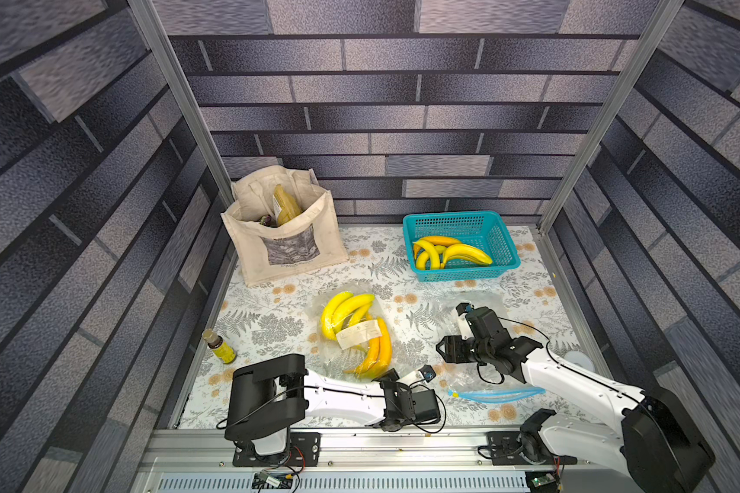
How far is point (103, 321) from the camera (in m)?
0.63
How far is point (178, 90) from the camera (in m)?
0.84
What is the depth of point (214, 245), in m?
1.06
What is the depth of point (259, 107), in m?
0.91
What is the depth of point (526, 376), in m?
0.59
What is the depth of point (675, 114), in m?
0.71
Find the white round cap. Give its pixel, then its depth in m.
(578, 358), 0.843 m
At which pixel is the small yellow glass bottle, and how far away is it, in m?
(224, 350), 0.840 m
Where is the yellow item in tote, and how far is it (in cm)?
(290, 207), 95.7 cm
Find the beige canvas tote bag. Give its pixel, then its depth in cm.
(314, 240), 98.8 cm
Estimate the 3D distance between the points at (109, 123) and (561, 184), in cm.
128.1
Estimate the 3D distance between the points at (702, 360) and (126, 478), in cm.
126.7
